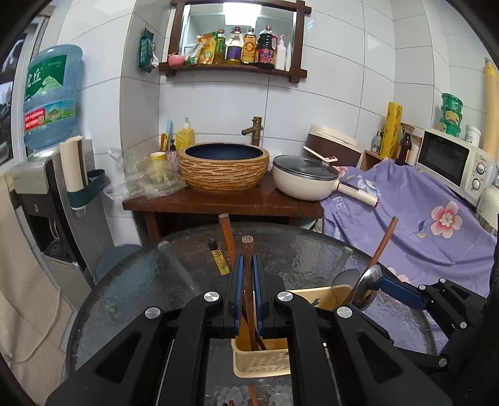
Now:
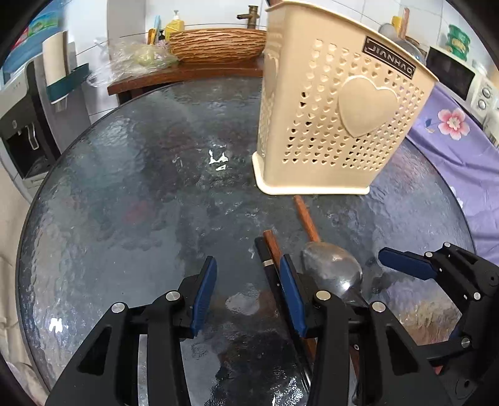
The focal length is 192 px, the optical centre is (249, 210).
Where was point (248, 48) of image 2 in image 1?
[249, 180]
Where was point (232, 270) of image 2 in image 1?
out of view
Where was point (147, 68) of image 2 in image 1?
[158, 190]
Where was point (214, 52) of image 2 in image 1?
[217, 185]
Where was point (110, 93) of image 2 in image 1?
[125, 208]
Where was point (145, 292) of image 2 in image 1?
out of view
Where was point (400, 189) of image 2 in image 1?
hidden
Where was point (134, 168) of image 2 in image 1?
hidden
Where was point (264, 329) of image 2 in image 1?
out of view
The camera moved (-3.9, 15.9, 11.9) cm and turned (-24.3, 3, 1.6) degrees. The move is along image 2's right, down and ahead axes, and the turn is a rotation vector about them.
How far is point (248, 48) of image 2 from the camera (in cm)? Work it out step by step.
In image 1: (249, 180)
Lens distortion: too large to triangulate
Depth by eye: about 48.1 cm
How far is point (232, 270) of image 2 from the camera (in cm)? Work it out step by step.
In image 1: out of view, so can't triangulate
Depth by eye: about 13.1 cm
